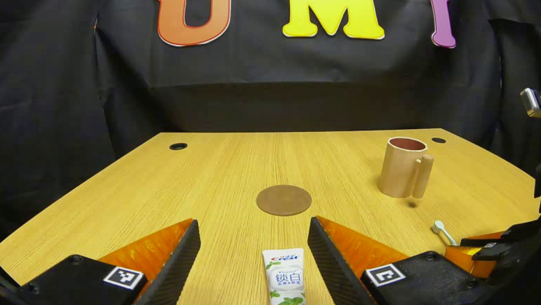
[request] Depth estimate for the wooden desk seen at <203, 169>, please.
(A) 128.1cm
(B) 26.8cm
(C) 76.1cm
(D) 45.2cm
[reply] D
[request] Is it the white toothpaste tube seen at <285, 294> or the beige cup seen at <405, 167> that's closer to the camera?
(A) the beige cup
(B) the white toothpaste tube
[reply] B
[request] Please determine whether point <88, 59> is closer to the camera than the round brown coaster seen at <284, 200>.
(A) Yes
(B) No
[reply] B
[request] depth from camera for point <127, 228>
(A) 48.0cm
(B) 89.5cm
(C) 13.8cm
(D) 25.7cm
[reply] D
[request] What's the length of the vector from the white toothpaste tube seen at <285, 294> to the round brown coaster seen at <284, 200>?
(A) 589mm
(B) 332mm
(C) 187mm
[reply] C
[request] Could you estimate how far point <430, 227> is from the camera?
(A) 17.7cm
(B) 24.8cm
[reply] B
